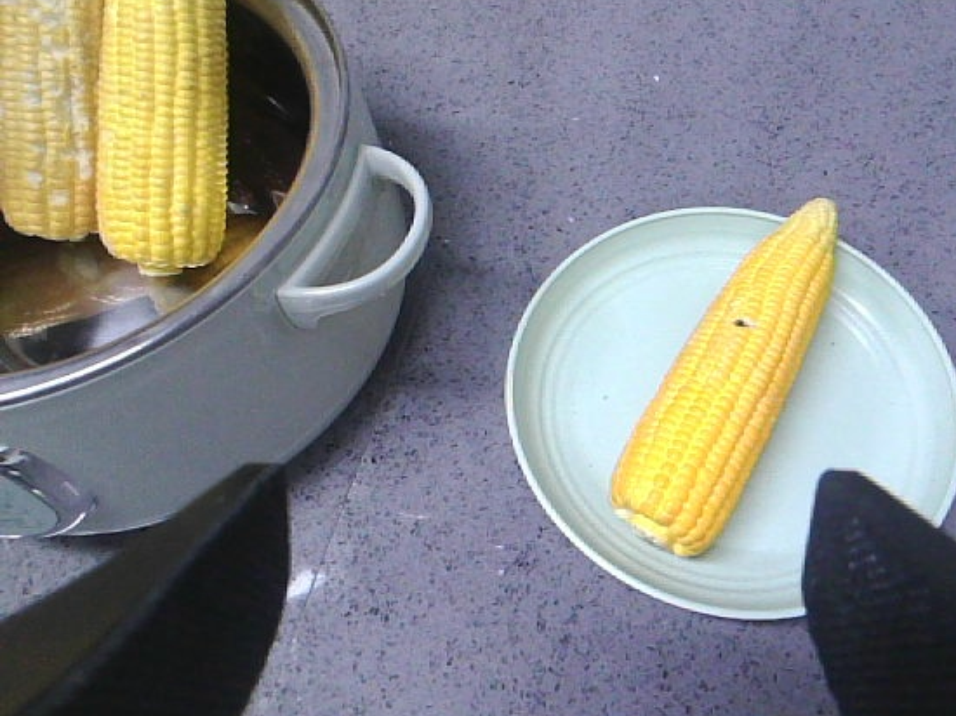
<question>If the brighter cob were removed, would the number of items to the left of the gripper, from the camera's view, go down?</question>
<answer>no</answer>
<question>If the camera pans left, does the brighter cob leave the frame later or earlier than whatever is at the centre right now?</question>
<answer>earlier</answer>
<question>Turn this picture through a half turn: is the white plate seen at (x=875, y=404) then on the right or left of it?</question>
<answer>left</answer>
